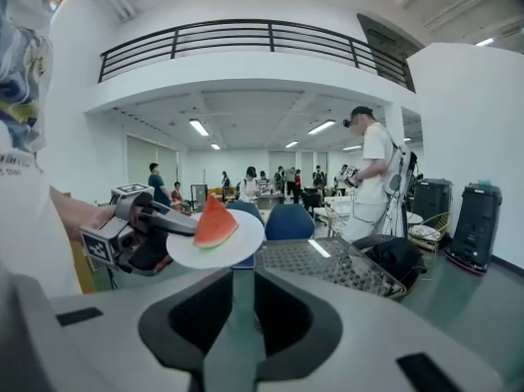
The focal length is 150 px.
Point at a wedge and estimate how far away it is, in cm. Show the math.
Position in the image: (215, 226)
Edges: (208, 247), (224, 208)
Size in the image = sqrt((224 - 208)**2 + (247 - 208)**2) = 42 px
Physical size ~ 6.2 cm
Depth = focal length * physical size / size in the image = 150 * 6.2 / 42 = 22.1 cm
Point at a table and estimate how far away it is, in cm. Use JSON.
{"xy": [331, 262], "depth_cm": 71.9}
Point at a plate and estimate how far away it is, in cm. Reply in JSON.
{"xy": [243, 240], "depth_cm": 22.0}
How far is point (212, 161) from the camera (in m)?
5.73
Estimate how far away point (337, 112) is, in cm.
314.0
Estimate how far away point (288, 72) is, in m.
1.74
